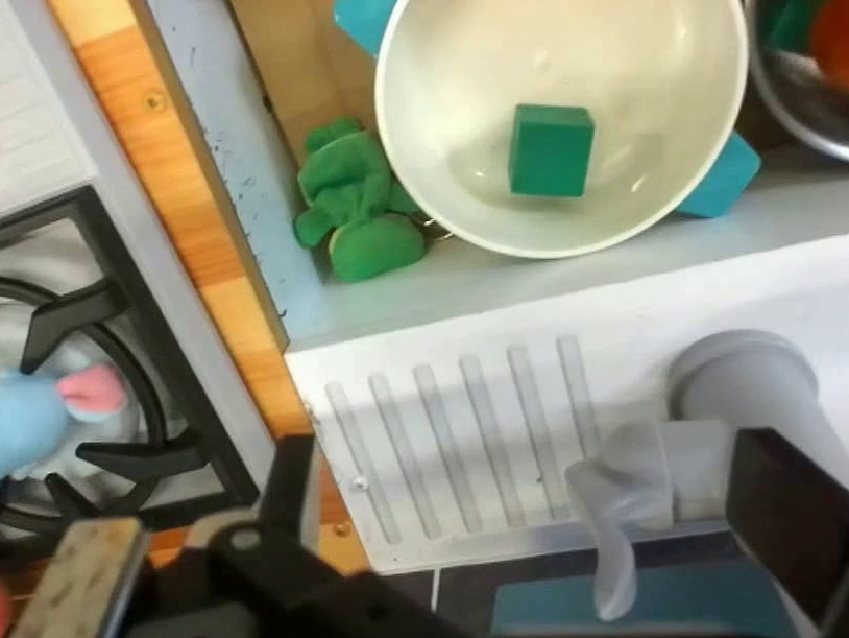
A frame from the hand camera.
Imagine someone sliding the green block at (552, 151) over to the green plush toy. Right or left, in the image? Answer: Left.
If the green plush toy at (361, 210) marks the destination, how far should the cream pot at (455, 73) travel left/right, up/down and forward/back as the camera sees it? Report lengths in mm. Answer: Left: 39 mm / down: 50 mm / forward: 23 mm.
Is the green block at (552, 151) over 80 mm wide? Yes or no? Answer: No.
